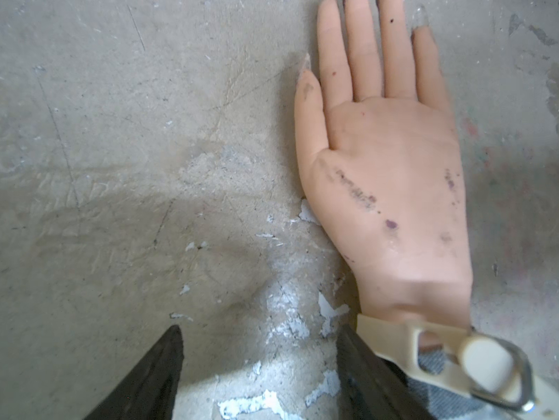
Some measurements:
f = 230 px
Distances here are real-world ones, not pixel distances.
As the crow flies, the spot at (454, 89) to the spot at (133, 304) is 0.271m.
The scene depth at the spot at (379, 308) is 0.122m.
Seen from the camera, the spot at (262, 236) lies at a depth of 0.134m.
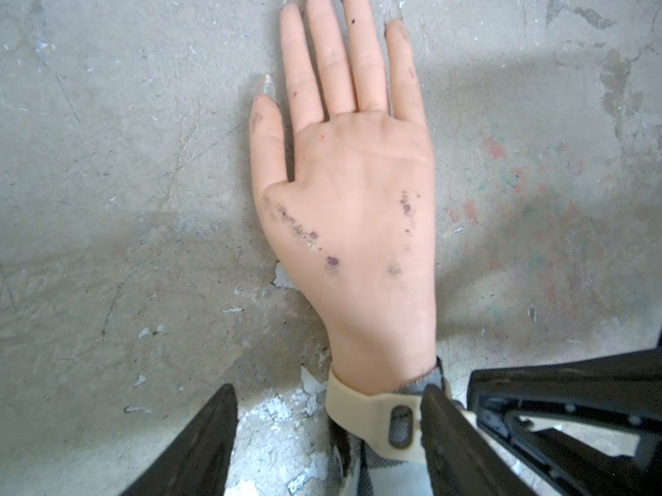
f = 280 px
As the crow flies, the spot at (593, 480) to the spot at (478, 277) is 0.097m.
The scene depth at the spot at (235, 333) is 0.142m.
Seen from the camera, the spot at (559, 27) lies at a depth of 0.218m.
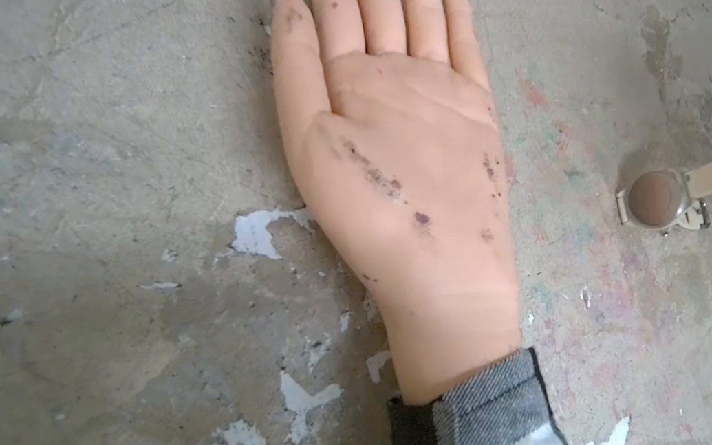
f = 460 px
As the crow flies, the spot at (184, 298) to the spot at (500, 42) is 0.190m.
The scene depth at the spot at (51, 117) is 0.167m.
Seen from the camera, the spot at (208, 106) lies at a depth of 0.183m.
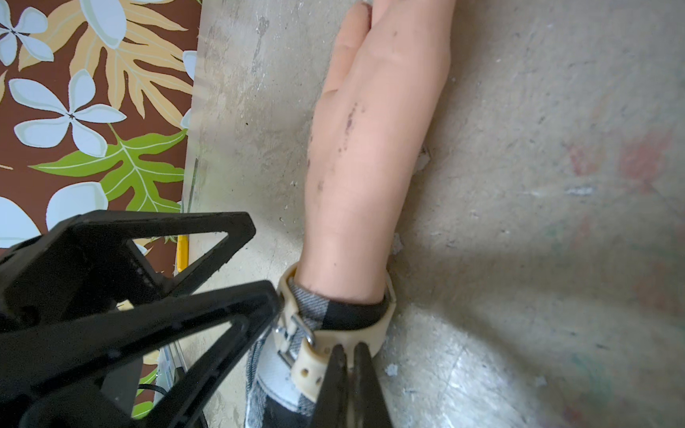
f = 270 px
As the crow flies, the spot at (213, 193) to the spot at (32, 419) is 0.356m.
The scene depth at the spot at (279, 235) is 0.233m.
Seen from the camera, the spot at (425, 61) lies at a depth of 0.090m.
